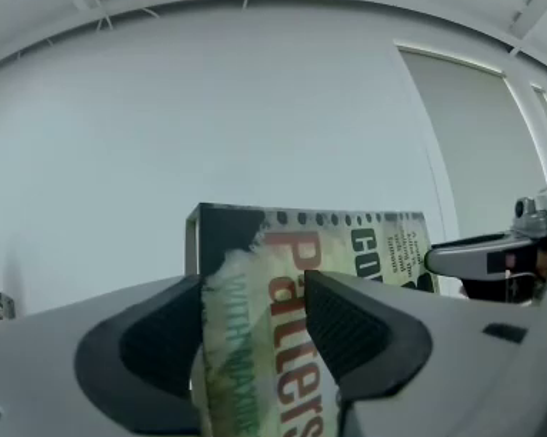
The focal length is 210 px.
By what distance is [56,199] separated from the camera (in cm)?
74.8

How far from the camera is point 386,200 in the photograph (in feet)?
2.722

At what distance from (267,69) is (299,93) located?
0.215 m

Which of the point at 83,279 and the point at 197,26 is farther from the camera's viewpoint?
the point at 197,26

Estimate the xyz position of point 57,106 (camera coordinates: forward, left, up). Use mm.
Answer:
(801, 1293, 593)

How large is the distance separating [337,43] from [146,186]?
1.248 m

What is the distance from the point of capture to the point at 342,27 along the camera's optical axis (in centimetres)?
95.7

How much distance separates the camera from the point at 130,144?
81.1 centimetres

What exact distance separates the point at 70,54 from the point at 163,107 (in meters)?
1.104

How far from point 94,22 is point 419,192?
8.090 ft

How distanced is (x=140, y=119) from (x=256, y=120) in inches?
22.19

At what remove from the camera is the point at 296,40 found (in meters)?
0.922

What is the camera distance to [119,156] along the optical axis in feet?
2.628

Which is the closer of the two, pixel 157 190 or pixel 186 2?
pixel 157 190

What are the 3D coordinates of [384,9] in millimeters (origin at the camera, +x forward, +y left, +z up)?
(1019, -880, 1456)

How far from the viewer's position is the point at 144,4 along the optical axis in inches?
31.03

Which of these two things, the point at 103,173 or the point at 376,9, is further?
the point at 376,9

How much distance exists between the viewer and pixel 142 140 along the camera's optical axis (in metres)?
0.817

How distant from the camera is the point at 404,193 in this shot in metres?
0.837

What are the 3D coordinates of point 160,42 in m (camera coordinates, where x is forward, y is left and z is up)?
(0.888, 0.669, 1.019)

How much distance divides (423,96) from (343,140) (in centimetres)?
65.0
